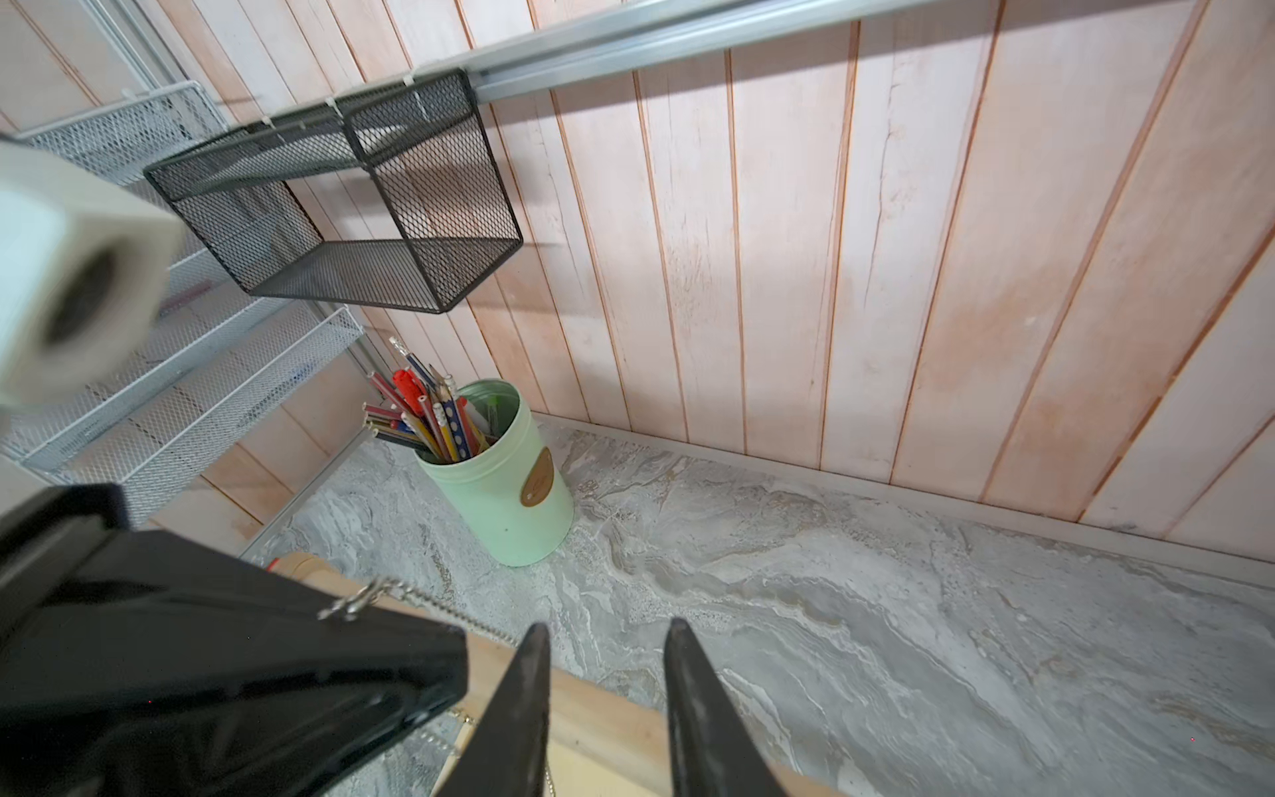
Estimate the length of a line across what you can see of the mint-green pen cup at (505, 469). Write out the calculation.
True span ≈ 9.6 cm
Edge pixels: (456, 508), (542, 441)
Apparent span = √((542 - 456)² + (508 - 441)²) = 109 px
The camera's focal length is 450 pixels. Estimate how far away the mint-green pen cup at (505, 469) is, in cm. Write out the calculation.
Distance from the camera = focal length · true span / apparent span = 450 · 9.6 / 109 = 39.6 cm
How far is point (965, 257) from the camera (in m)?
0.297
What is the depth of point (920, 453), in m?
0.402
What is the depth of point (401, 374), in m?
0.340
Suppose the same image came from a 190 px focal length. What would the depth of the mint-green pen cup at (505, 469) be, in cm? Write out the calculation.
Distance from the camera = focal length · true span / apparent span = 190 · 9.6 / 109 = 16.7 cm
